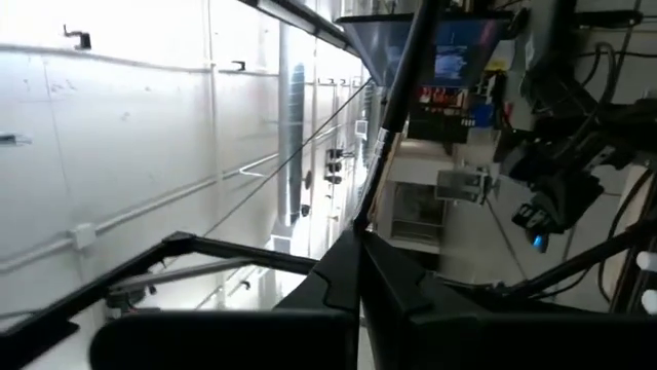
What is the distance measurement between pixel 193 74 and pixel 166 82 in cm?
32.4

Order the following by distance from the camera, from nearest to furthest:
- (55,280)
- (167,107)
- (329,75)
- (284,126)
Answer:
1. (55,280)
2. (167,107)
3. (284,126)
4. (329,75)

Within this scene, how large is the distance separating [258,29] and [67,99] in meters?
2.268

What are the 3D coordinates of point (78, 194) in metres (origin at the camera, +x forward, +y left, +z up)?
(2.165, 1.630, -0.053)

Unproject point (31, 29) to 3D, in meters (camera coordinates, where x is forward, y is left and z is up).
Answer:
(1.794, 1.601, 0.846)

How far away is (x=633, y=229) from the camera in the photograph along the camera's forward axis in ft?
1.983

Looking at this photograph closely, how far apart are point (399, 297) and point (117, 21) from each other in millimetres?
2825

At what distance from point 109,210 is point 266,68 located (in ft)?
7.929

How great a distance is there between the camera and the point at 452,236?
5.093 meters

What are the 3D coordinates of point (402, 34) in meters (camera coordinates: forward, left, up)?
(0.977, -0.216, 0.444)

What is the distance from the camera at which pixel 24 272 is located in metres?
1.937

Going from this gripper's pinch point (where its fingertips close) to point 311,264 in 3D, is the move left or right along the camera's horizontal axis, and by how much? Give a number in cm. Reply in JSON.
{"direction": "left", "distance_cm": 5.4}

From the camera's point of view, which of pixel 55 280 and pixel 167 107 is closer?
pixel 55 280

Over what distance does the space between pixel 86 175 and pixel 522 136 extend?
2523 mm

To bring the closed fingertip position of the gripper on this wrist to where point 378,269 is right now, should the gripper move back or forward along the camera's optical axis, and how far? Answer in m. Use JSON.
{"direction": "back", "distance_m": 0.032}

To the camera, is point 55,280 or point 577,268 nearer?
point 577,268

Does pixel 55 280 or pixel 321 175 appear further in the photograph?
pixel 321 175

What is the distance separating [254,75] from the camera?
383.1 cm

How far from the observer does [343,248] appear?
0.293 ft

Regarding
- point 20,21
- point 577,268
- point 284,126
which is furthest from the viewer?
point 284,126

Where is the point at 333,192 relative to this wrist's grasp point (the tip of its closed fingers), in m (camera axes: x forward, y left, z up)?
(5.483, -0.058, -0.082)

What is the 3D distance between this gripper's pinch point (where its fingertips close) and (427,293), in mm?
45

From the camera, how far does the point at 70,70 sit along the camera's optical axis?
6.564ft

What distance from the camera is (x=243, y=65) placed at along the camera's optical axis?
357.3cm

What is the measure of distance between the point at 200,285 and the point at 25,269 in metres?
1.629

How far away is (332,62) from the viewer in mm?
5205

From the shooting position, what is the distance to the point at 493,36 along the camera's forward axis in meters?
0.918
